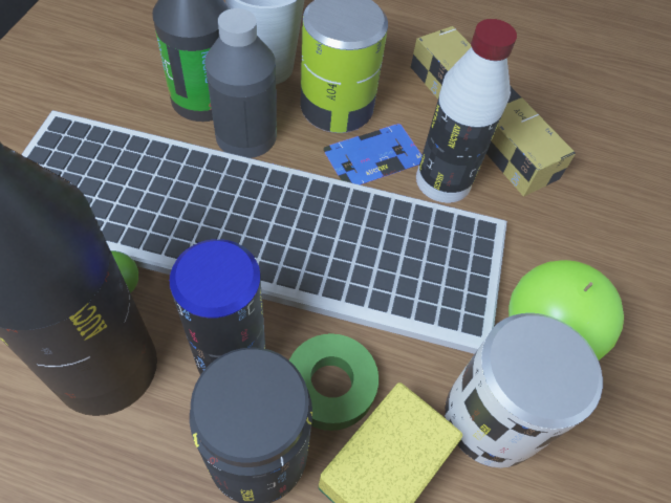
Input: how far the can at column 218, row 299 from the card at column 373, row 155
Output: 11.3 inches
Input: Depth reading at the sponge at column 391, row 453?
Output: 15.9 inches
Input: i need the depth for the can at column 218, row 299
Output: 13.8 inches
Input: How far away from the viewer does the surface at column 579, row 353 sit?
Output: 14.8 inches
